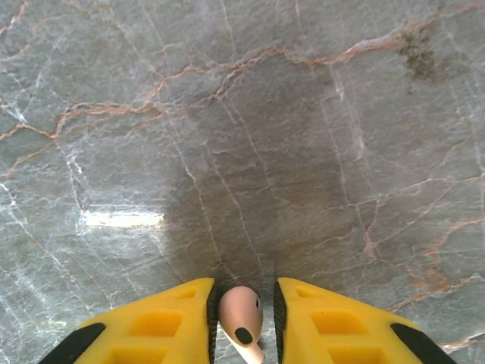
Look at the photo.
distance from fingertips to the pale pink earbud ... 0.009 m.
